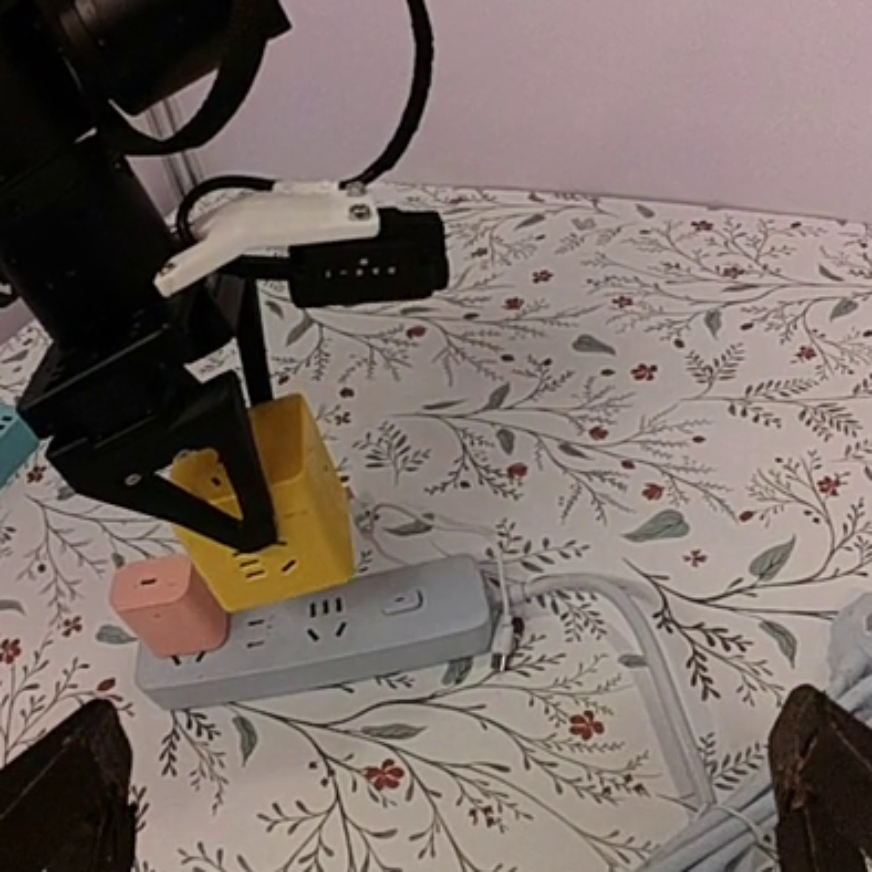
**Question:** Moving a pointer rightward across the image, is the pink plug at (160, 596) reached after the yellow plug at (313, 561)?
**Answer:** no

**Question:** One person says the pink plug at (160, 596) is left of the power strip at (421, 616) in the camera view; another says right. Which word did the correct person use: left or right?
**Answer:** left

